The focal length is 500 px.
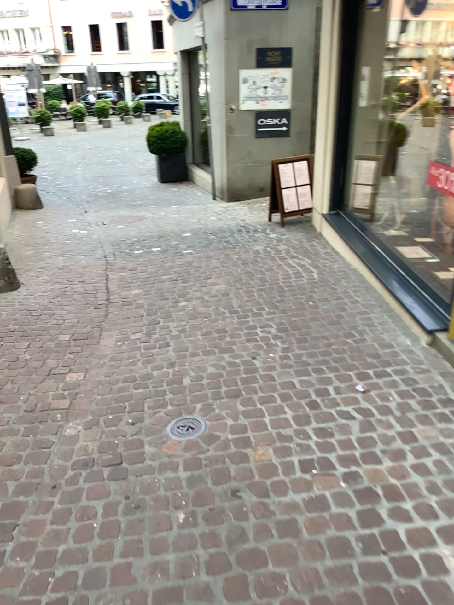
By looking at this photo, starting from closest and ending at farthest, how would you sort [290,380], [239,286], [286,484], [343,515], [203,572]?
1. [203,572]
2. [343,515]
3. [286,484]
4. [290,380]
5. [239,286]

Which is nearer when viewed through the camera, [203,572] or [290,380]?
[203,572]

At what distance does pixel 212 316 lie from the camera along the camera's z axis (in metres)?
3.85

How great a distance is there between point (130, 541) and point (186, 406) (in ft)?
3.03

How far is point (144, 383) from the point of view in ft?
9.78

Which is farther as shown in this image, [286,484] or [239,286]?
[239,286]

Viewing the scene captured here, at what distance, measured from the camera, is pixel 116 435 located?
2.51 metres

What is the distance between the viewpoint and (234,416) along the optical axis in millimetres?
2611

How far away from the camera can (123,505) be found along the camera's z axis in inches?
80.4

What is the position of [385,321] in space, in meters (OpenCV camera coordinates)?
(1.13, 0.18, 3.56)

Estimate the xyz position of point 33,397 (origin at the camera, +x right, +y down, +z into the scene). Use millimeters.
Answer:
(-1101, 578, 2865)

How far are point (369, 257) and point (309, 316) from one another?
102 cm

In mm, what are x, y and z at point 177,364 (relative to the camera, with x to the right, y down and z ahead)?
(-308, 431, 3176)

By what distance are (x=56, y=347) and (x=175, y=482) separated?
168cm

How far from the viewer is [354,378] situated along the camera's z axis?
287 centimetres

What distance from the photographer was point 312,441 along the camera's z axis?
7.75 feet

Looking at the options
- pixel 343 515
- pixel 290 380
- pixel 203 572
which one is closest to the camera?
pixel 203 572

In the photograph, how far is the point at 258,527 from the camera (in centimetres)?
190

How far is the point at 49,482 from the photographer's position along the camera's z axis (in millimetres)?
2197

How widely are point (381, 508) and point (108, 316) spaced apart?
2.62 metres

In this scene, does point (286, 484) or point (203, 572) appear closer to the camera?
point (203, 572)

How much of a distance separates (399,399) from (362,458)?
544mm

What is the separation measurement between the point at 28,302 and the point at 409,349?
10.2 feet
